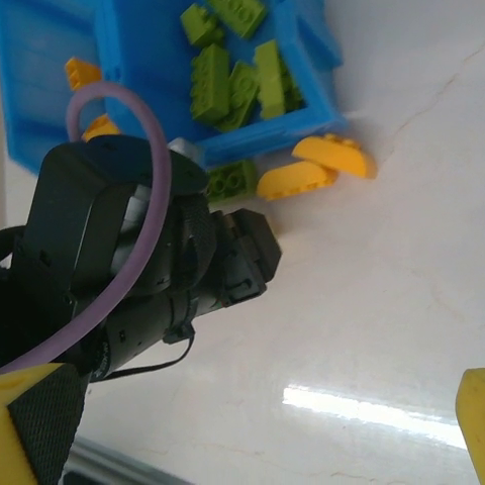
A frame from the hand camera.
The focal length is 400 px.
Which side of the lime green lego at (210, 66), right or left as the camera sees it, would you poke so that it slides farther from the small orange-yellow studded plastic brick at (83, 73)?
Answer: Left
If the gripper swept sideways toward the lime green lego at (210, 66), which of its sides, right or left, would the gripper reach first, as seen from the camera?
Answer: Right
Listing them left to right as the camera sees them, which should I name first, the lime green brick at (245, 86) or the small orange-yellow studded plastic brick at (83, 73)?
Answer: The small orange-yellow studded plastic brick
